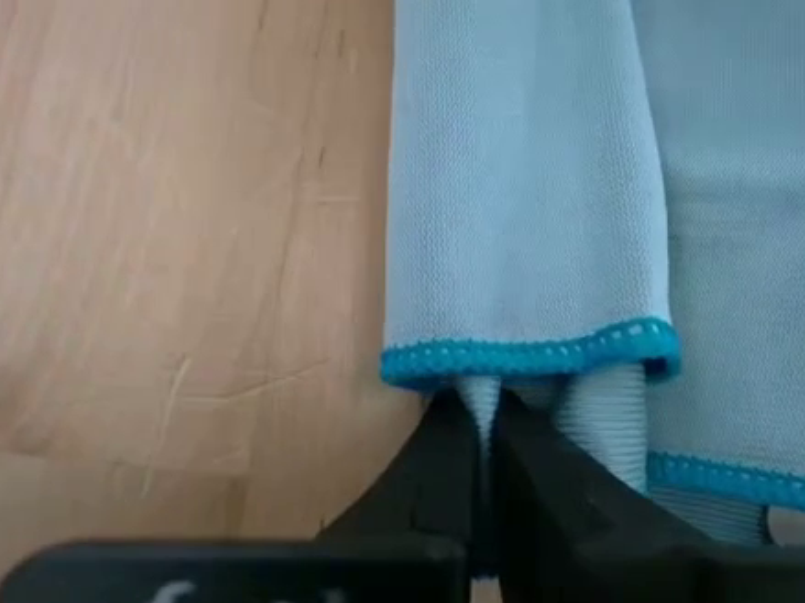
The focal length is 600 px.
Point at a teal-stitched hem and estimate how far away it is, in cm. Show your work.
Position in the image: (640, 339)
Opposite edges: (381, 360), (678, 346)
Size in pixels = √((678 - 381)² + (360 - 346)²) = 297 px
Physical size ≈ 4.9 cm
Distance from the camera = focal length × physical size / size in pixels = 600 × 4.9 / 297 = 9.9 cm
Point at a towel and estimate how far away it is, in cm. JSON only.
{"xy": [697, 259], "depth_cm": 11.9}
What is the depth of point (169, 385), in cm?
9.9
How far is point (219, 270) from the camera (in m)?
0.103
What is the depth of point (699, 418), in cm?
11.1
